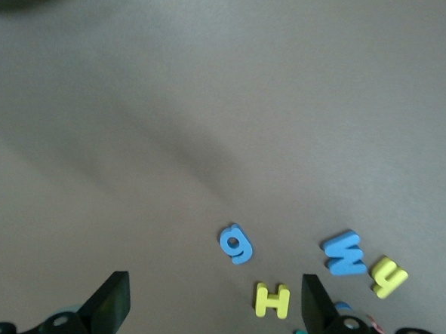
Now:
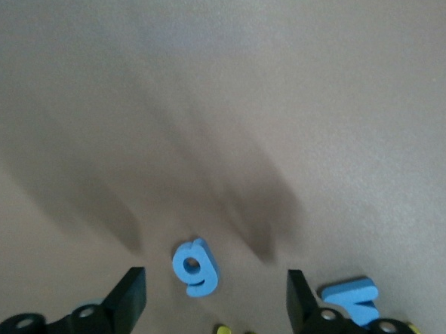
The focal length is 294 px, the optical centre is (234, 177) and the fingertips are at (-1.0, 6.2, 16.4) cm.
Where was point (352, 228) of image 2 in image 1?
[334, 198]
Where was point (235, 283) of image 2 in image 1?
[264, 250]
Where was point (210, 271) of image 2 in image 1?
[246, 244]
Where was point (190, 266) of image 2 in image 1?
[232, 243]
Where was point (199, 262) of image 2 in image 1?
[238, 239]
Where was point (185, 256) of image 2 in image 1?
[228, 237]
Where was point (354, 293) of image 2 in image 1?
[344, 241]
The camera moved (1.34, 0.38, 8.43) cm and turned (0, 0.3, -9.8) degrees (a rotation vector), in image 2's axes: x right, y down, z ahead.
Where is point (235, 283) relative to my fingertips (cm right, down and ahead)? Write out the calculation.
Match in image 1: (264, 250)
Lens distortion: small
Corrected for the turn = (264, 250) rotated by (0, -0.3, 9.8) degrees = (250, 254)
Parallax in y = 254 - 283 = -29 px
Pixels from centre = 254 - 177 = 77 px
Depth = (focal length · move down - pixels from centre · move ahead) / parallax = (294 · 0.38 - 77 · 8.43) / (-29) = (111.72 - 649.11) / (-29) = -537.39 / (-29) = 18.5 cm
Right of the camera = (x - centre x) · depth / focal length = (235 - 234) · 18.5 / 294 = 0.1 cm
Down from the camera = (y - centre y) · depth / focal length = (283 - 177) · 18.5 / 294 = 6.7 cm
From the fingertips = (right, down, depth) - fingertips = (0.1, 6.7, 18.5) - (-1.0, 6.2, 16.4) = (1.1, 0.5, 2.1) cm
Is that point where the fingertips would close? no
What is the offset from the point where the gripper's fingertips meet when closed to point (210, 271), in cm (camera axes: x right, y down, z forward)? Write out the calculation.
Match in image 1: (246, 244)
Lens distortion: small
Corrected for the turn = (246, 244) rotated by (0, -0.3, 9.8) degrees = (233, 245)
Parallax in y = 245 - 271 = -26 px
Pixels from centre = 245 - 177 = 68 px
Depth = (focal length · move down - pixels from centre · move ahead) / parallax = (294 · 0.38 - 68 · 8.43) / (-26) = (111.72 - 573.24) / (-26) = -461.52 / (-26) = 17.8 cm
Right of the camera = (x - centre x) · depth / focal length = (210 - 234) · 17.8 / 294 = -1.5 cm
Down from the camera = (y - centre y) · depth / focal length = (271 - 177) · 17.8 / 294 = 5.7 cm
From the fingertips = (right, down, depth) - fingertips = (-1.5, 5.7, 17.8) - (-1.0, 6.2, 16.4) = (-0.5, -0.5, 1.4) cm
Is that point where the fingertips would close? maybe
